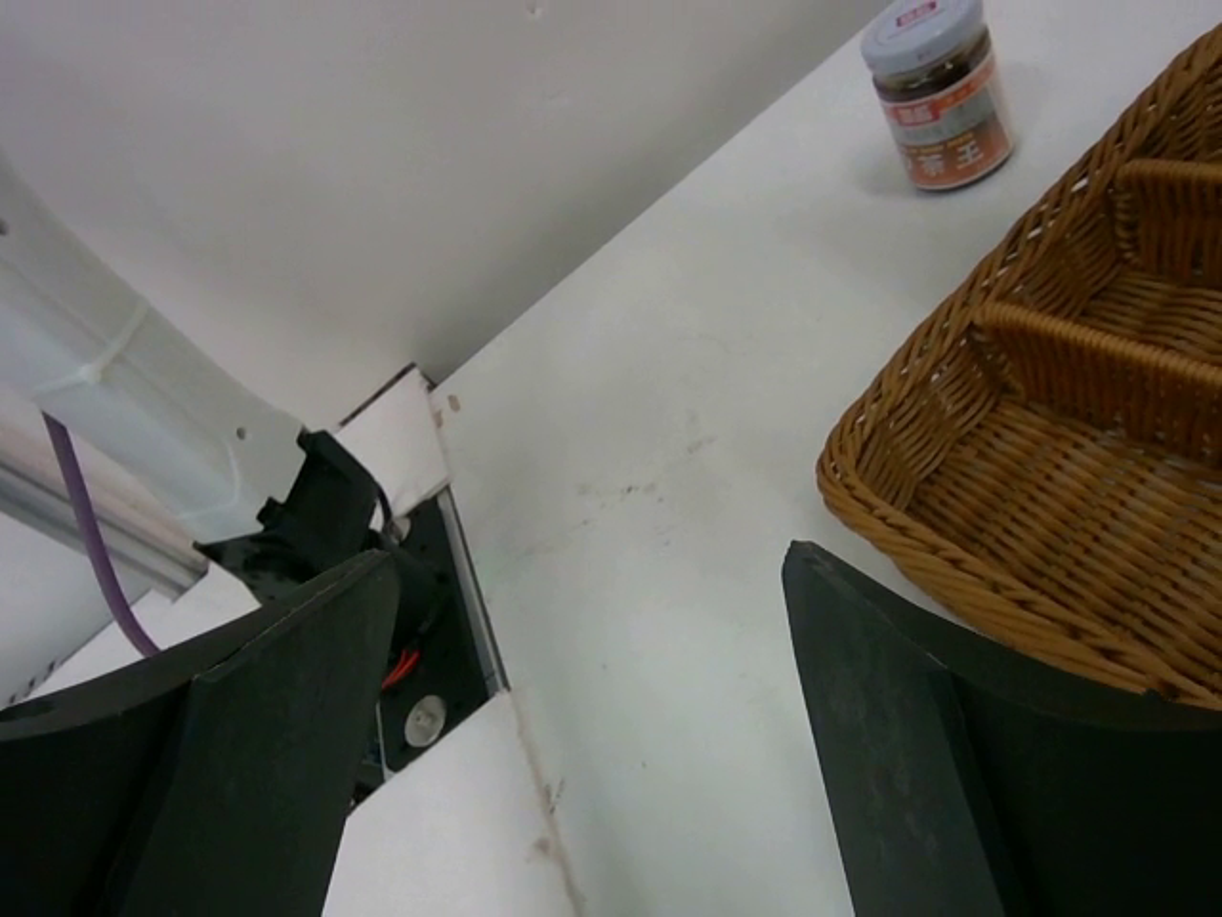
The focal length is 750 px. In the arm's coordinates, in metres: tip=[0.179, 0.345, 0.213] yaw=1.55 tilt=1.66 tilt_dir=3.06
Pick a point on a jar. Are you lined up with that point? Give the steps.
Jar: pixel (927, 52)
Spot straight below the gripper: (889, 849)
Gap right in the picture ≈ 0.145 m
Gap up in the picture ≈ 0.329 m
Picture right, in the arm's axes = (cos(yaw), sin(yaw)) = (cos(1.55), sin(1.55)) = (0.021, 1.000)
Picture up, in the arm's axes = (-sin(yaw), cos(yaw)) = (-1.000, 0.021)
Move = gap right × picture right + gap up × picture up = 0.145 × (0.021, 1.000) + 0.329 × (-1.000, 0.021) = (-0.326, 0.152) m
Goal = tip + move = (0.179, 0.345) + (-0.326, 0.152) = (-0.147, 0.497) m
Distance to move = √((-0.326)² + 0.152²) = 0.360 m
Lined up (within 0.02 m)? 0.360 ≥ 0.02, so no
